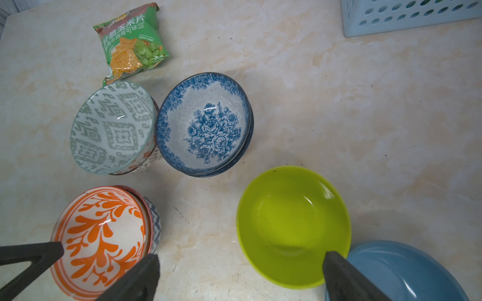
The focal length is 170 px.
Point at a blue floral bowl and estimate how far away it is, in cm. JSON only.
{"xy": [204, 117], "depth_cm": 23.2}
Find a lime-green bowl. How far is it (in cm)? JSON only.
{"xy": [292, 217], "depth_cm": 21.0}
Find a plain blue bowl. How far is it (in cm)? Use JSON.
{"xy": [404, 272], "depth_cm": 17.5}
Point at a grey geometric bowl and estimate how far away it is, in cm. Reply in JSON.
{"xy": [113, 140], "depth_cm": 24.3}
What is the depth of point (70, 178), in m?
0.301
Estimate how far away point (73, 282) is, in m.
0.184
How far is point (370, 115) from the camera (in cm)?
22.1
